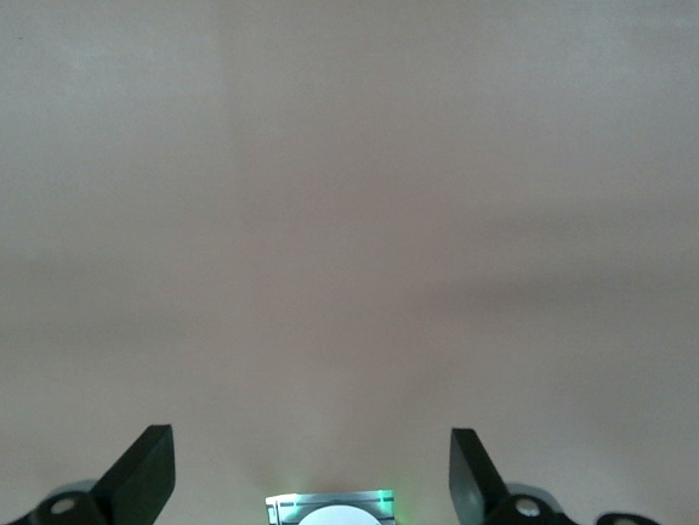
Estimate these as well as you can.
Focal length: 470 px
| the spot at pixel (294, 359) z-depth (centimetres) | 64 |
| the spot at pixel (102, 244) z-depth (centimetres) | 59 |
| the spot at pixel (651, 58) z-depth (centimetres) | 54 |
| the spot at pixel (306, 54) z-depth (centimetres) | 53 |
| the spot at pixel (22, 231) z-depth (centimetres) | 58 |
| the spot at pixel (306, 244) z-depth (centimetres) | 59 |
